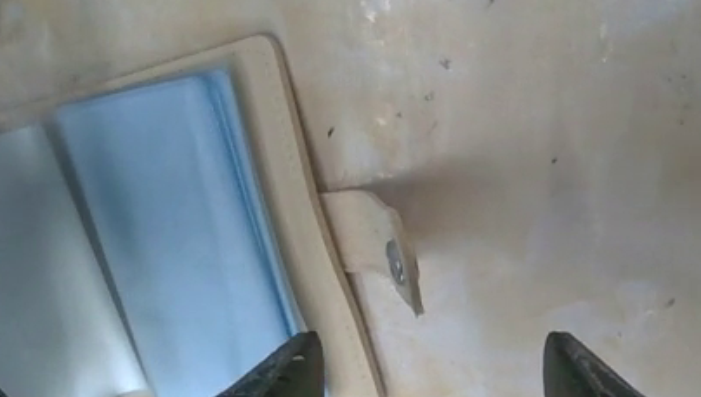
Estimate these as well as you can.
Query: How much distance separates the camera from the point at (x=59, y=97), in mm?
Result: 238
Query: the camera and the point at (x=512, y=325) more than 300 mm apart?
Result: No.
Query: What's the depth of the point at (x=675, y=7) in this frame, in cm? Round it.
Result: 14
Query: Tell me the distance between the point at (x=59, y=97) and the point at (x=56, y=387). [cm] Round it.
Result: 9
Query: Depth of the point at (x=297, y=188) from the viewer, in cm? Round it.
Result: 20
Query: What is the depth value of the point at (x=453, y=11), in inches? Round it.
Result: 6
